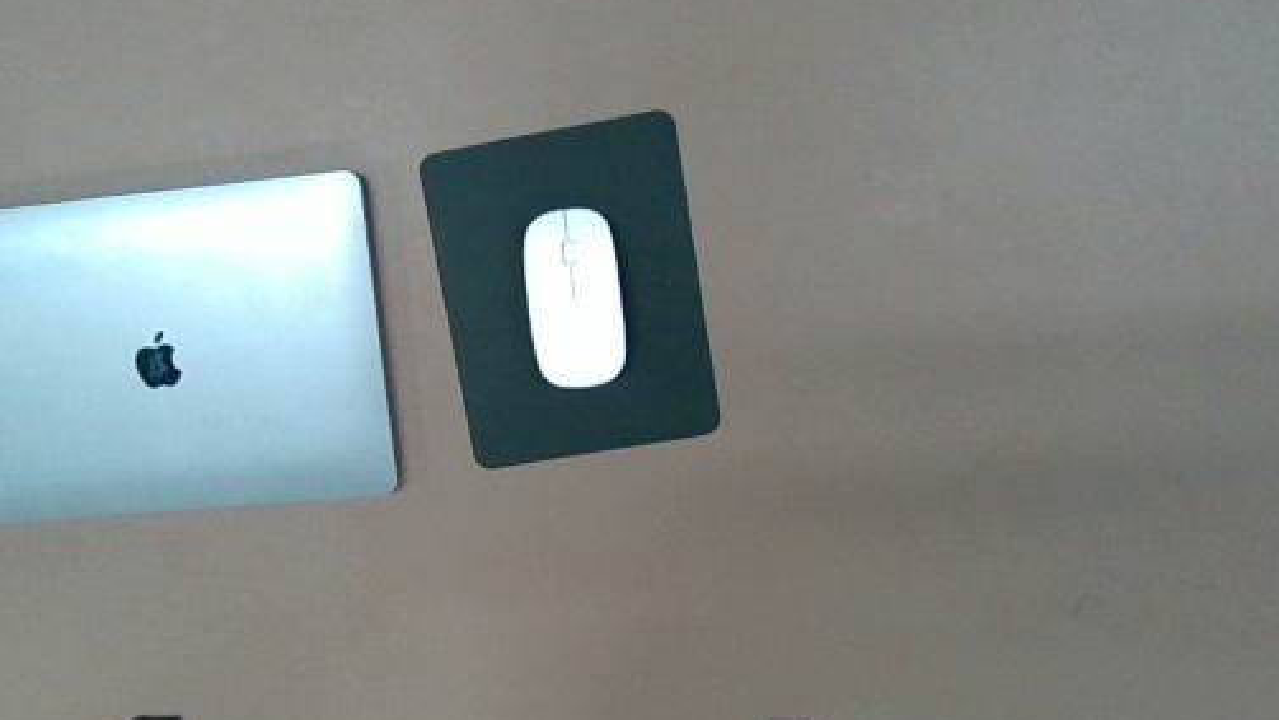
Prompt: Where is the shut silver laptop located at (158,352) relative to the white mouse located at (578,296) in the image, left or right?
Response: left

Prompt: Does the white mouse located at (578,296) come in wider than 8 centimeters? Write 1 for yes and 0 for no.
Response: 0

